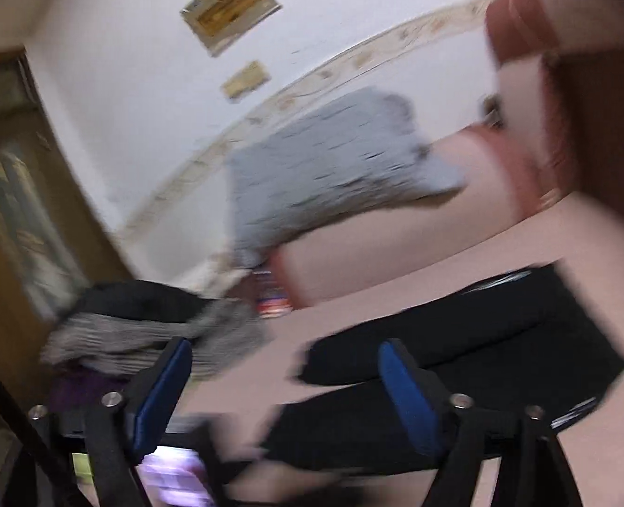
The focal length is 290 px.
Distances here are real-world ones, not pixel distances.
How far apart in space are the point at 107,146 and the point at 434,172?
4.754 ft

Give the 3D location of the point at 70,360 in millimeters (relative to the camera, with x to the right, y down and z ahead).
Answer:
(-584, 263, 477)

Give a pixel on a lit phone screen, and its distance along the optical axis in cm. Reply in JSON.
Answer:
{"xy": [181, 482], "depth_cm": 12.7}

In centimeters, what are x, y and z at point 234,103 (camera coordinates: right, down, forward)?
(-27.9, -56.5, 94.0)

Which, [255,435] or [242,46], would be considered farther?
[242,46]

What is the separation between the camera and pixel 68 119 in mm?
1066

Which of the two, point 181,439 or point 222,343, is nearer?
point 181,439

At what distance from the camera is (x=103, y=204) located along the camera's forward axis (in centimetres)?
125.2

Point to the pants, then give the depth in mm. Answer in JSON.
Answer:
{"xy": [476, 361], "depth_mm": 348}

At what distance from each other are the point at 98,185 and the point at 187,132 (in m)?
0.69

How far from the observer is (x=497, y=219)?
60.9 centimetres

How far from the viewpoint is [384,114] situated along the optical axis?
70.7cm

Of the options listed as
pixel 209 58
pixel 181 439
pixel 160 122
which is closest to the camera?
pixel 181 439

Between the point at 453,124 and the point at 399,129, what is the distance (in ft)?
0.95

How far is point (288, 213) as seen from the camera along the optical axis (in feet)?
2.55

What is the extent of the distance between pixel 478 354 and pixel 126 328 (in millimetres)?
723

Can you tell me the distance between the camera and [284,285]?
0.87 m

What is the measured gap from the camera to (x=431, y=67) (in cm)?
73.9

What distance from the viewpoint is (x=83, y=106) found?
1023 mm
